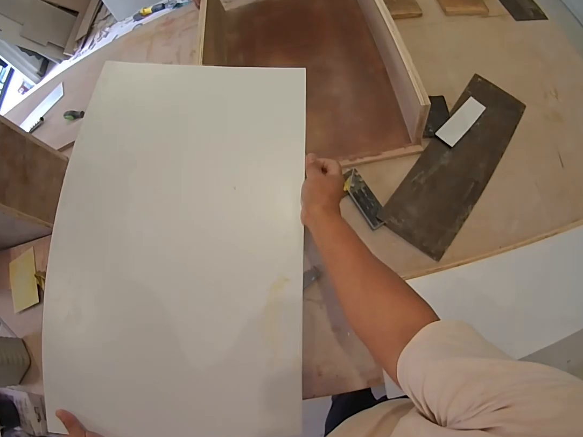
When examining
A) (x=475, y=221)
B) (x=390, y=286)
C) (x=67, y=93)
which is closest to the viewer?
(x=390, y=286)

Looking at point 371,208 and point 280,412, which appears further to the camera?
point 371,208

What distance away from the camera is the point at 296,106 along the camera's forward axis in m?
0.561

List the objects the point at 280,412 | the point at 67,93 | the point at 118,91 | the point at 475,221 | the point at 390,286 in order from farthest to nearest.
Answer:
1. the point at 67,93
2. the point at 475,221
3. the point at 118,91
4. the point at 280,412
5. the point at 390,286

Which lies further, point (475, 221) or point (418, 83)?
point (475, 221)

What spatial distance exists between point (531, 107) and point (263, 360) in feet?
2.565

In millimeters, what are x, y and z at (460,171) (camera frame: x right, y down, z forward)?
(342, -92, 607)

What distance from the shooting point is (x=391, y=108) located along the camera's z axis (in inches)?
26.71

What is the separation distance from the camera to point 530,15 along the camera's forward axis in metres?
0.667

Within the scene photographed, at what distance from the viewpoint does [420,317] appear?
36.7cm

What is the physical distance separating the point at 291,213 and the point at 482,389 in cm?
38.2

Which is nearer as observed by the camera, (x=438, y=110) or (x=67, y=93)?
(x=438, y=110)

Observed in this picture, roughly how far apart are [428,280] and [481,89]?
1.523 ft

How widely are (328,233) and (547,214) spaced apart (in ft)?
1.651

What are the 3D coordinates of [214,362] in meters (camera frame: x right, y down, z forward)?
(-0.110, 0.205, 0.434)

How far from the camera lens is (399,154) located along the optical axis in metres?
0.643

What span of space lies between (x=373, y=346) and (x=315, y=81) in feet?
1.945

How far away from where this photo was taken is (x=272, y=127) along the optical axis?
0.547 meters

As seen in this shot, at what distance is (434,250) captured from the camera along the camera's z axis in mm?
583

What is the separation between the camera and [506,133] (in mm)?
605

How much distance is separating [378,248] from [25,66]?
3654 millimetres

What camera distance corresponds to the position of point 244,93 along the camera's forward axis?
546 mm

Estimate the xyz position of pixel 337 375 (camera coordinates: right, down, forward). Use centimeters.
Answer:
(8.4, 29.0, 56.2)
